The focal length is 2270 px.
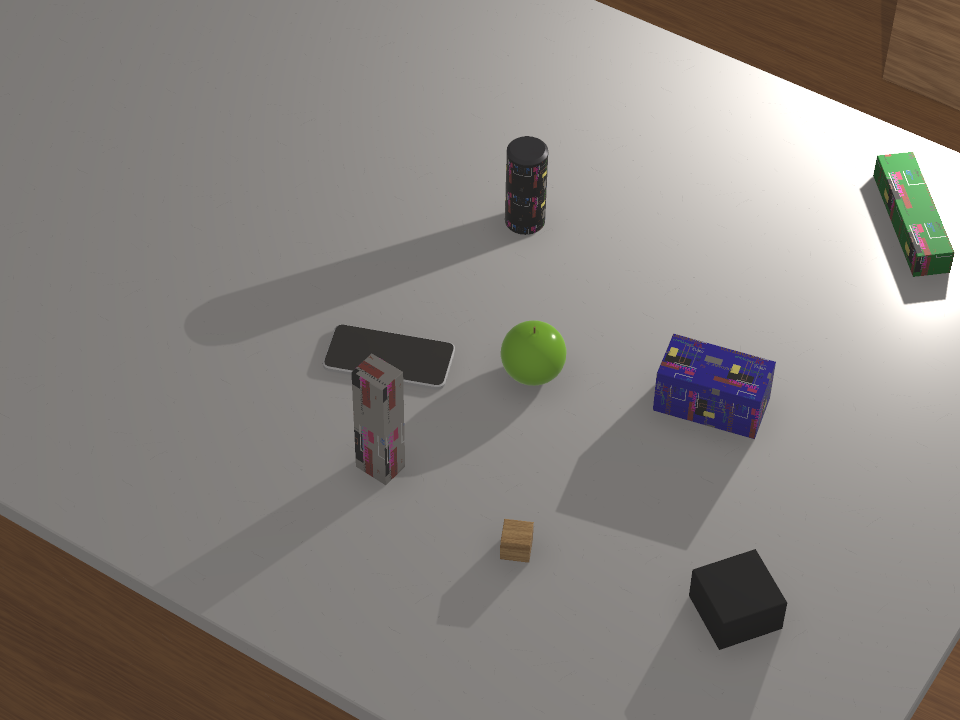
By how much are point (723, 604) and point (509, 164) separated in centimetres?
67.5

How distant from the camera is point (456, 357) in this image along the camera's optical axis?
9.258ft

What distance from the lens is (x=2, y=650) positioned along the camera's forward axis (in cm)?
357.3

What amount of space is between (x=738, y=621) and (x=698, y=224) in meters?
0.663

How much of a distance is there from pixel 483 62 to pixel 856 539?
0.935 metres

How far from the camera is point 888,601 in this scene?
258.6cm

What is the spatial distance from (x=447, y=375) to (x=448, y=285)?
0.515 ft

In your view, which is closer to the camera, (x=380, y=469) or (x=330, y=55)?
(x=380, y=469)

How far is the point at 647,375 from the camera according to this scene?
2806 millimetres

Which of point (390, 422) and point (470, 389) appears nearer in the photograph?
point (390, 422)

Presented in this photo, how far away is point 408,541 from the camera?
2634mm

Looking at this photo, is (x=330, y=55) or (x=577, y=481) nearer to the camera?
(x=577, y=481)

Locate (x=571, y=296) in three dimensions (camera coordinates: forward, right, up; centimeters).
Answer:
(289.2, 11.7, 8.1)

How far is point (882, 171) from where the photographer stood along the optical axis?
299.8 cm

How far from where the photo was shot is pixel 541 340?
9.004 ft

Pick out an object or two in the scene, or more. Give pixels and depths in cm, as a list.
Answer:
- box (713,386): 270.2 cm

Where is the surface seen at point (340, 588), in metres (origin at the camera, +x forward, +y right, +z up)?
(2.590, -0.159, -0.261)

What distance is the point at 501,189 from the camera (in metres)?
3.018
